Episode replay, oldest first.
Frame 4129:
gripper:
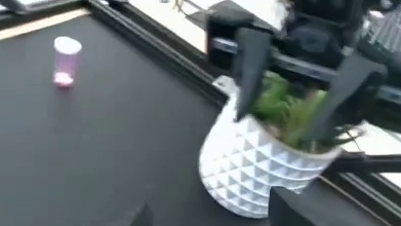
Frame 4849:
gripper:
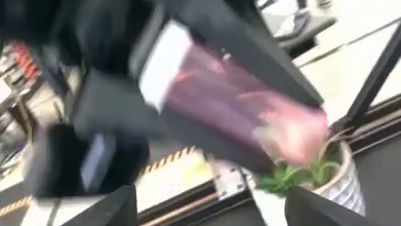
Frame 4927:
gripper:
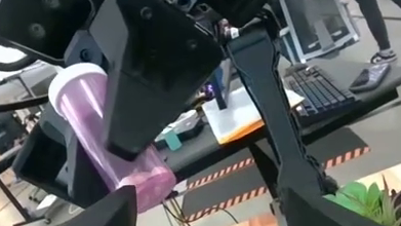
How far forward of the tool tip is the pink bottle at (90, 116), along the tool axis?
Roughly 1.6 centimeters.

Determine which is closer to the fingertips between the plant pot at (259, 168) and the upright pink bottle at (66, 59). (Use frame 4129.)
The plant pot.

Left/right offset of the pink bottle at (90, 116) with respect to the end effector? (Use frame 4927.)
Left by 4.3 centimeters.

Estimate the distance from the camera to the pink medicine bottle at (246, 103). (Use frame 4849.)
Roughly 10.5 centimeters.

